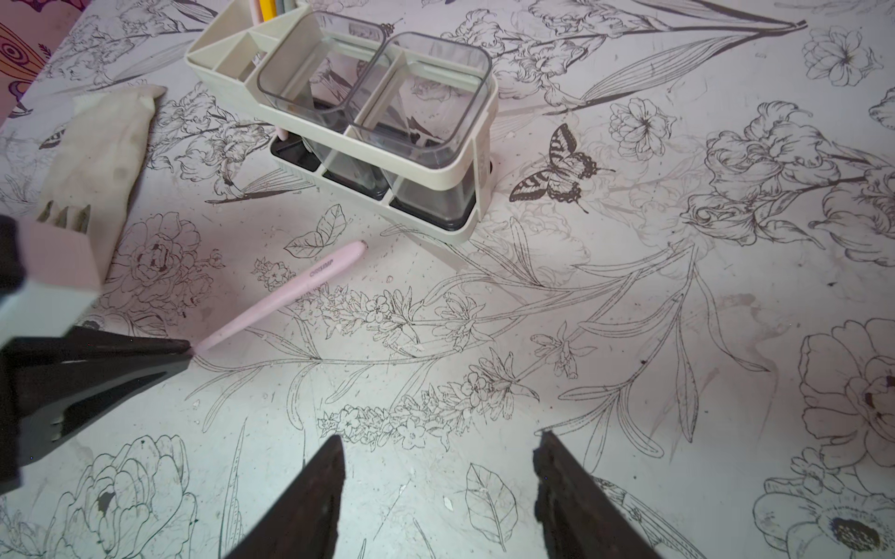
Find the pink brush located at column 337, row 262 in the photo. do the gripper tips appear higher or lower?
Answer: lower
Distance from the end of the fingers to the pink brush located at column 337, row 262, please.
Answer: 147 millimetres
